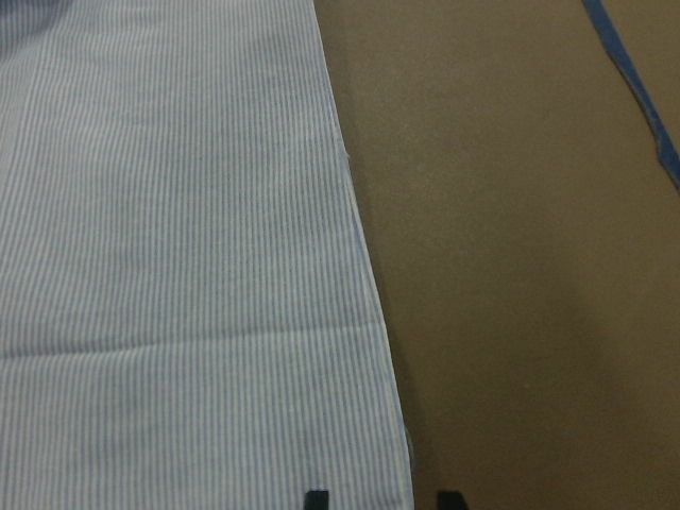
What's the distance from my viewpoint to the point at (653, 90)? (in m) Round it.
About 0.23 m.

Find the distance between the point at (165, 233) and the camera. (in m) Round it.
About 0.21 m.

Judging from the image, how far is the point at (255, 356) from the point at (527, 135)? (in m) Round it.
About 0.15 m.

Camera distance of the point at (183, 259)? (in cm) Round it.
About 20 cm.

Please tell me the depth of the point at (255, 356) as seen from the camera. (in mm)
About 184 mm.

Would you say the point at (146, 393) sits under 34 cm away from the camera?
Yes.

